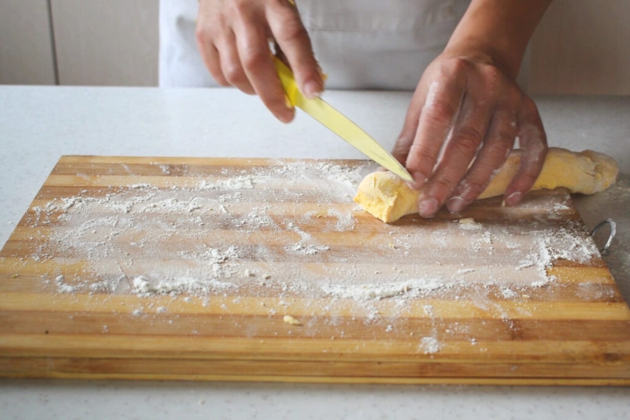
Prompt: Tell me the distance from the camera to the knife.
Response: About 91.0 centimetres

